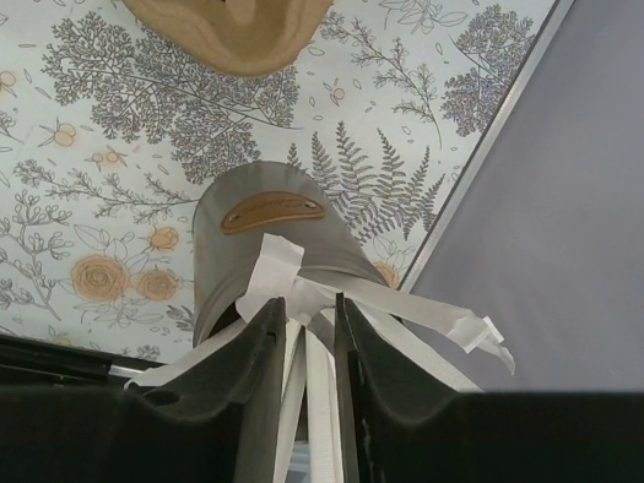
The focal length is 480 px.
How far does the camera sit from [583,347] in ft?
0.963

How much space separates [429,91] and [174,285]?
9.36 inches

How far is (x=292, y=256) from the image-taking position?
0.520ft

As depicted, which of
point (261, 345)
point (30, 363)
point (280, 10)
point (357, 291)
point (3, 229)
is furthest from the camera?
point (30, 363)

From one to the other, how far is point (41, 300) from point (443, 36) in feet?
1.128

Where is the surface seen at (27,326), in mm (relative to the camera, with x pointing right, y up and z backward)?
(-220, -64, -352)

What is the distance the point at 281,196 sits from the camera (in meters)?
0.272

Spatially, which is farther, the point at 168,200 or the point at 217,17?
the point at 168,200

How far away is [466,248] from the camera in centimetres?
41.0

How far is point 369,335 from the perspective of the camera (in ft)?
0.357

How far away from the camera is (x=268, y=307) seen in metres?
0.131

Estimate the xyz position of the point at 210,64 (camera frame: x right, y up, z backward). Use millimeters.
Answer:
(-56, 89, -242)

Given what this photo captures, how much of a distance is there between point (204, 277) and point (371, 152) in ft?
0.559

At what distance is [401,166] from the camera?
14.52 inches

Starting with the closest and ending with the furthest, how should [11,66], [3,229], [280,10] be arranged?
1. [280,10]
2. [11,66]
3. [3,229]

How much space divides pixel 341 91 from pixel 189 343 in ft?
0.761

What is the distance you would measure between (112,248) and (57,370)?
0.114 m

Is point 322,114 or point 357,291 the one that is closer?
point 357,291

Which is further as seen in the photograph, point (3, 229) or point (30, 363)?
point (30, 363)

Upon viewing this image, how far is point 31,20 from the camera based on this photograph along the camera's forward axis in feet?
0.893

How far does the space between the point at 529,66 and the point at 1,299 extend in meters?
0.427

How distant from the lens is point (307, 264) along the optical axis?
0.209 meters

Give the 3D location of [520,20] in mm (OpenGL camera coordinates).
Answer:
(140, 157, -341)
